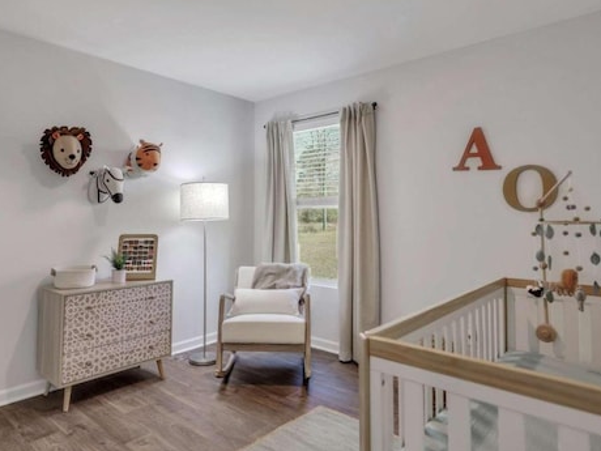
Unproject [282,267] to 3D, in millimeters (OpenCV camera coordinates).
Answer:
(-156, 355, 3360)

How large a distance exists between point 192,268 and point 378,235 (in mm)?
1677

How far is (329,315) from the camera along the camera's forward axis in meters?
3.65

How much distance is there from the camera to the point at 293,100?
389 centimetres

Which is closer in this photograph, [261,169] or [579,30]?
[579,30]

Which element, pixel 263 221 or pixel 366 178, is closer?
pixel 366 178

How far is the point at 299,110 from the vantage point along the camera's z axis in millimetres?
3834

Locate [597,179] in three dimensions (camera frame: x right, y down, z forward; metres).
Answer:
(1.77, -0.27, 2.51)

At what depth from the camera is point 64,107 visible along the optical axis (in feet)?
9.02

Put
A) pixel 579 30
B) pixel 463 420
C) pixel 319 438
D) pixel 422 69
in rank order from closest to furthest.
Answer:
1. pixel 463 420
2. pixel 319 438
3. pixel 579 30
4. pixel 422 69

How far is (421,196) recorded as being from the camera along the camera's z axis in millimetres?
3147

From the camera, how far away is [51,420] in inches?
88.9

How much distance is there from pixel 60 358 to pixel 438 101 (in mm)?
3131

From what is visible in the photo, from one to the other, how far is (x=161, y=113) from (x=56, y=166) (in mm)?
1036

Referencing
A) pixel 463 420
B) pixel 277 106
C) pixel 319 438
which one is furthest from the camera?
pixel 277 106

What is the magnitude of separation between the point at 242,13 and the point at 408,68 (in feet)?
4.75

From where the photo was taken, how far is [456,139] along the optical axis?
9.82 feet

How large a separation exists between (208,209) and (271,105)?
1446 millimetres

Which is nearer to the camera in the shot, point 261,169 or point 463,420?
point 463,420

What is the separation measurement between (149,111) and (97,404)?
2.25m

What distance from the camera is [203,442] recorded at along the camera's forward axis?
2.07m

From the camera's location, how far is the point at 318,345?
369 centimetres

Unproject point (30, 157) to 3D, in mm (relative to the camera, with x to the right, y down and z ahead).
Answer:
(-1813, -456, 2572)
